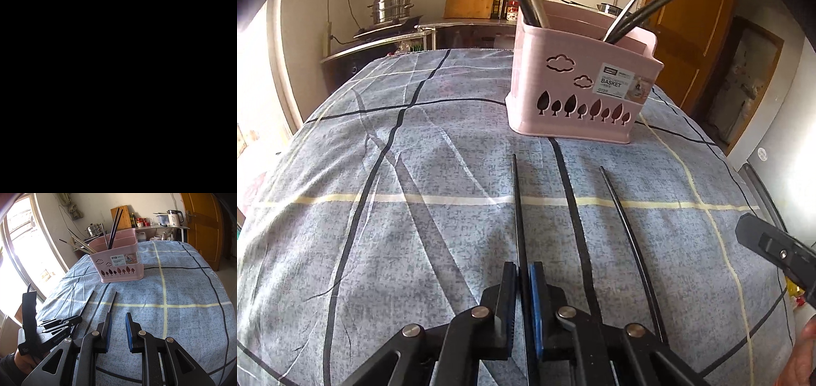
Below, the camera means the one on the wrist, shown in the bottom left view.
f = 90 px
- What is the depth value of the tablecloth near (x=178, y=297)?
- 18.1 centimetres.
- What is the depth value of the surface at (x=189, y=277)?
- 20.4 centimetres.
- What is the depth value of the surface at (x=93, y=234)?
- 123.2 centimetres.
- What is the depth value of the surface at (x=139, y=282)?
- 25.7 centimetres.
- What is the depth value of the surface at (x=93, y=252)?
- 25.5 centimetres.
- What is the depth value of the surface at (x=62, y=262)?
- 128.5 centimetres.
